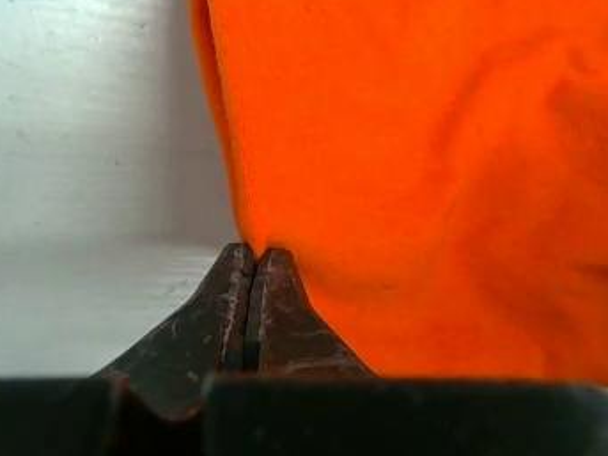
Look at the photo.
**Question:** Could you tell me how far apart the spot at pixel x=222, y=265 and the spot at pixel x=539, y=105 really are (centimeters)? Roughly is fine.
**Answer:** about 14cm

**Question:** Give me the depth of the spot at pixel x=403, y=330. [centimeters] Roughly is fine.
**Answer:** about 21cm

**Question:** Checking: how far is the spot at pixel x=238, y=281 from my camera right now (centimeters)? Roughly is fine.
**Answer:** about 12cm

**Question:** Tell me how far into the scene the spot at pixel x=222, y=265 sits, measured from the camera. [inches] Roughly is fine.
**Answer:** about 5in

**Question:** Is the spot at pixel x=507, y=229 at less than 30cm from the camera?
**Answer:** yes

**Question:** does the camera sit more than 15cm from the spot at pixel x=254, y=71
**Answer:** yes

